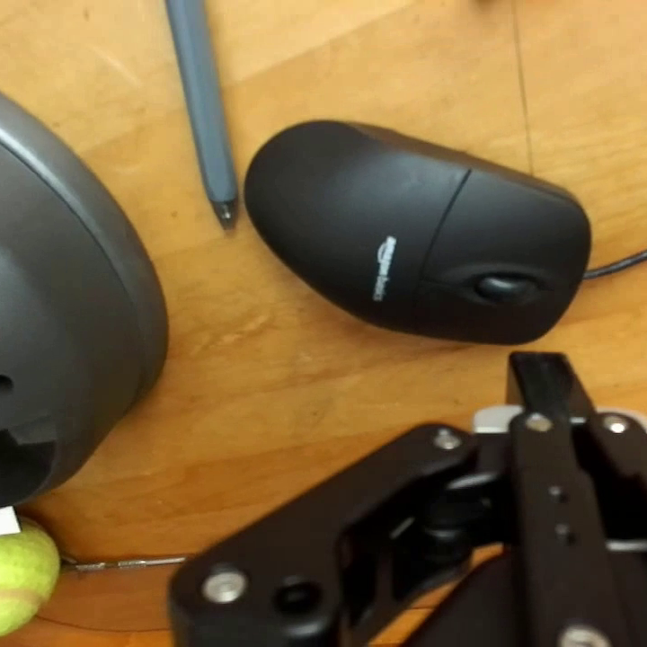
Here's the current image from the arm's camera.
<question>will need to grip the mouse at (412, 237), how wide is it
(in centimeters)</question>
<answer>5.8 centimeters</answer>
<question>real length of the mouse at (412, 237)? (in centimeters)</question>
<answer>10.5 centimeters</answer>
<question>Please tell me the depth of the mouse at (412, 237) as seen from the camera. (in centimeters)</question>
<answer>18.2 centimeters</answer>
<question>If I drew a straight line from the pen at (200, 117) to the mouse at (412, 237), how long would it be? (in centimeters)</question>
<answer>7.3 centimeters</answer>
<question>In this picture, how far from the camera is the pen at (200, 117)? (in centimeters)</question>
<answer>19.3 centimeters</answer>
